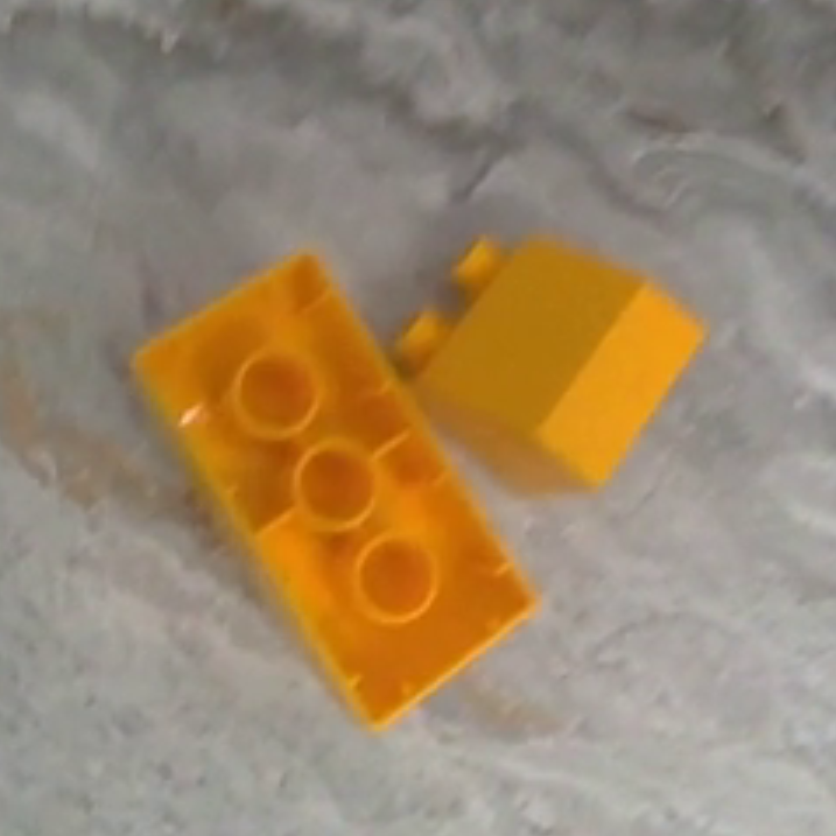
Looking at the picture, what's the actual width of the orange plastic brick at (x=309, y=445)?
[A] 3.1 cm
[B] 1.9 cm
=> A
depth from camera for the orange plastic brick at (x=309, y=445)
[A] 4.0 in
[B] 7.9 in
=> B
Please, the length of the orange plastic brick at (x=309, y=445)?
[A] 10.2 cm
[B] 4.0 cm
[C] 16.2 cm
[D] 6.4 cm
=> D
